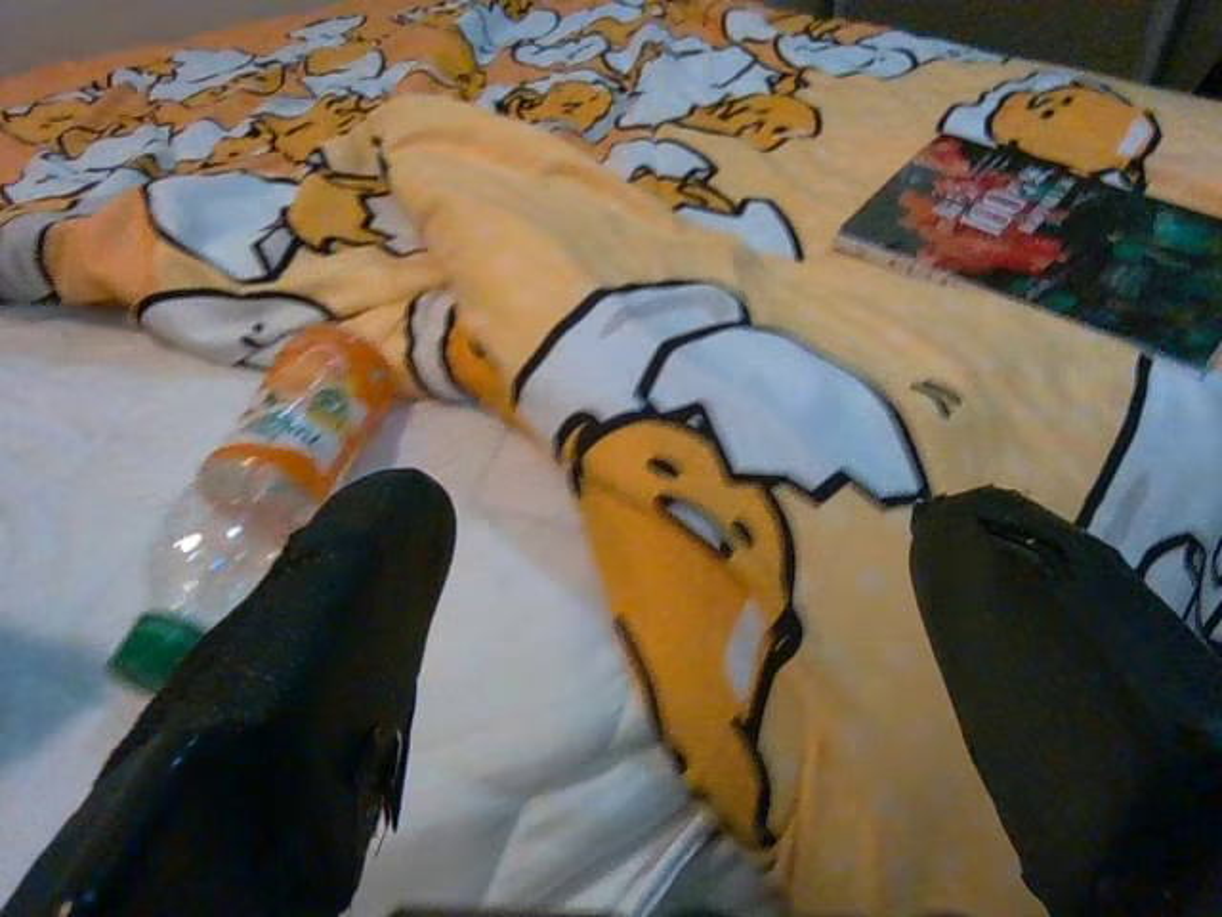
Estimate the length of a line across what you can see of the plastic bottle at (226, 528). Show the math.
Physical span: about 17.4 cm
Edge pixels: (116, 674), (366, 344)
Span in the image = sqrt((366 - 116)^2 + (674 - 344)^2) = 414 px
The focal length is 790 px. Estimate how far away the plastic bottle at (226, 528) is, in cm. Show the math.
Distance from the camera = focal length * physical span / span in the image = 790 * 17.4 / 414 = 33.2 cm
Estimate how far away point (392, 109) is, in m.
0.497
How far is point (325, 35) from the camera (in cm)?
106.9
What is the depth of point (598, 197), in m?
0.444
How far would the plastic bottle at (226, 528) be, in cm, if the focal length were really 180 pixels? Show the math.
Distance from the camera = focal length * physical span / span in the image = 180 * 17.4 / 414 = 7.6 cm
